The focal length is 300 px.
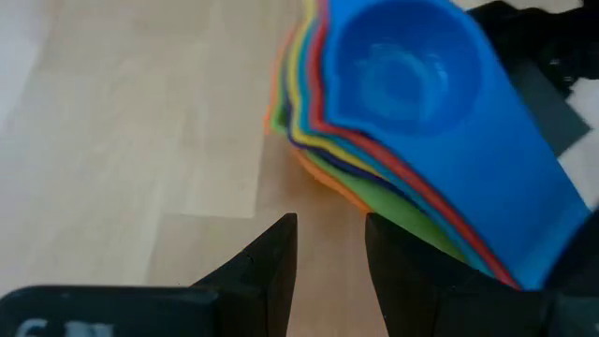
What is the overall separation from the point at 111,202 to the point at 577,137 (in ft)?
0.719

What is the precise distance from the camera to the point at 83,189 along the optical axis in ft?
0.504

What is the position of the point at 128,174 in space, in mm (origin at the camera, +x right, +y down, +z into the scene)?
(-91, 2, 158)

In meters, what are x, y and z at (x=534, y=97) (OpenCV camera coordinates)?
(0.099, -0.032, 0.128)

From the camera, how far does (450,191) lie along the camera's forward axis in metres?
0.100

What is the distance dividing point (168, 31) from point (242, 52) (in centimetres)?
5.0

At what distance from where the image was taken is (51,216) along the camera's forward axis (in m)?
0.148

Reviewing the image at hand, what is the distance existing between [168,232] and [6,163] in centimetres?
9.5

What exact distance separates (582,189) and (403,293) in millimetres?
162

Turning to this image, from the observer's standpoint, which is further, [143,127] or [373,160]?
[143,127]

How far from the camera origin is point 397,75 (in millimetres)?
113

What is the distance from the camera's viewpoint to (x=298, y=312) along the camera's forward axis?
0.459 feet

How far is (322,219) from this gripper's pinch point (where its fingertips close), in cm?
4.5

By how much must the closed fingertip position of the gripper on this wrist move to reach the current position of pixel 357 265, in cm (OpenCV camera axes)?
(1.7, 2.7, 3.9)

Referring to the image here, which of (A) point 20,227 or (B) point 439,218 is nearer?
(B) point 439,218

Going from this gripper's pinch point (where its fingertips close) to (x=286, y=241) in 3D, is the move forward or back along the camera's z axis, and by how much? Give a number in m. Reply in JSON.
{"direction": "back", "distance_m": 0.028}

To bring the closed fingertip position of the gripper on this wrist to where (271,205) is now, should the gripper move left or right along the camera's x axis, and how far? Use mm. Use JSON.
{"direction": "left", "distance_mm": 26}

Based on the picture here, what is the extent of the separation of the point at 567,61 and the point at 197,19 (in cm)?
20.0

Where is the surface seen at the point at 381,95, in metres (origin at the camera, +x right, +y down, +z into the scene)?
(0.029, -0.028, 0.110)

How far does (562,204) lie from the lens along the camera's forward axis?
92mm

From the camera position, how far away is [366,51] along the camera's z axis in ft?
0.364

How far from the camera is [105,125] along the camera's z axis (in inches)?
6.55

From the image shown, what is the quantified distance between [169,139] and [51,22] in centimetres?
11.6

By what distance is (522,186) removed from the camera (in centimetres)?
9.1

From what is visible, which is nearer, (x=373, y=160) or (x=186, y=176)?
(x=373, y=160)

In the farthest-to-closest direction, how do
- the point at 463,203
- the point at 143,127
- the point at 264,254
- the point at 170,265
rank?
the point at 143,127
the point at 170,265
the point at 463,203
the point at 264,254

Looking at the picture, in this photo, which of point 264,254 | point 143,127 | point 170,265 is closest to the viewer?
point 264,254
